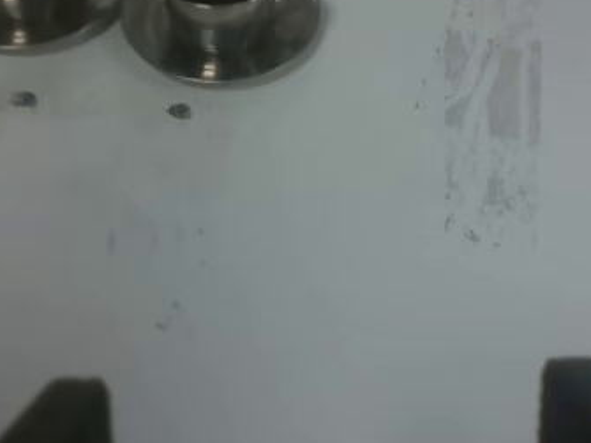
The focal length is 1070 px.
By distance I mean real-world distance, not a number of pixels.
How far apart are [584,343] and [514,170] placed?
0.084 metres

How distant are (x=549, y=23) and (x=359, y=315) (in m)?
0.189

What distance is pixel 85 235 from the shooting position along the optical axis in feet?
1.406

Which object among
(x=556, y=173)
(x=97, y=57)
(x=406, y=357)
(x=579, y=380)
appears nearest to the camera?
(x=579, y=380)

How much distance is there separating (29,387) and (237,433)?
7.7cm

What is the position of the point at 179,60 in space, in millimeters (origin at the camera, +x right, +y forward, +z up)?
(-52, 477, 72)

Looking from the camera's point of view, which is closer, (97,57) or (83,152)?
(83,152)

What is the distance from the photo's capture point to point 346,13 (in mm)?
509

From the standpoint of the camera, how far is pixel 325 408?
15.21 inches

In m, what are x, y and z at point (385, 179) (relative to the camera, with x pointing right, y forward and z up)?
(0.038, 0.449, 0.018)

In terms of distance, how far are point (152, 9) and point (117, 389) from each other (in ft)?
0.619

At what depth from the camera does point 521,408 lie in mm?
388

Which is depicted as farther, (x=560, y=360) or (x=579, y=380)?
(x=560, y=360)

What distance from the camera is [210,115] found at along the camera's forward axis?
1.535ft

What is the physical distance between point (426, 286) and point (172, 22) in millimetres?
168

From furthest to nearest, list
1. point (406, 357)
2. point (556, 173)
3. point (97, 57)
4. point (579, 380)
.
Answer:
point (97, 57) > point (556, 173) > point (406, 357) > point (579, 380)

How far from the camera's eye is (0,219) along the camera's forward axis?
43.2cm

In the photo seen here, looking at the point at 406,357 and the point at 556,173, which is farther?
the point at 556,173

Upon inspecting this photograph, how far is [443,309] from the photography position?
0.412 meters

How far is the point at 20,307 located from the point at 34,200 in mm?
51

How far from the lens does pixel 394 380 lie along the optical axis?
0.394 meters

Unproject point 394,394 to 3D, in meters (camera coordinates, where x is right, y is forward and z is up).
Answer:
(0.035, 0.390, -0.061)

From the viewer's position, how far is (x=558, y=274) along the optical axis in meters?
0.422
